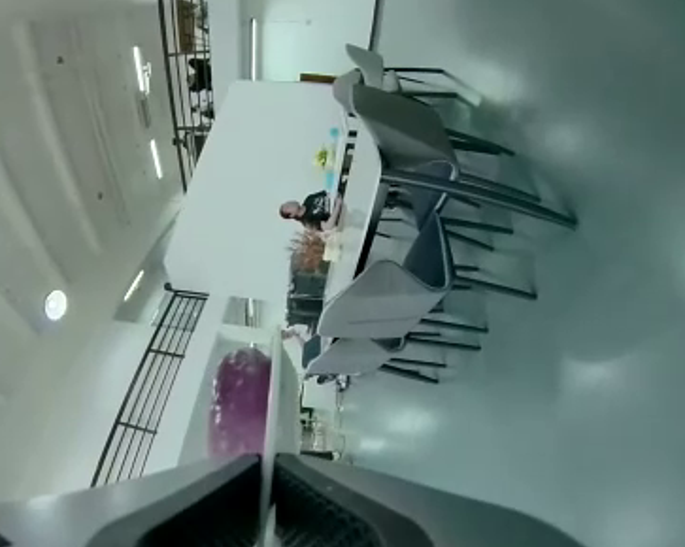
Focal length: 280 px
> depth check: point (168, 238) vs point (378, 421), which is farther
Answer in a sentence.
Point (168, 238) is the farther one.
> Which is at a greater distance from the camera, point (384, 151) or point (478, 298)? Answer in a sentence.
I think point (478, 298).
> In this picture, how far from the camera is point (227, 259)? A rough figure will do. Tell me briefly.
Roughly 5.4 meters.
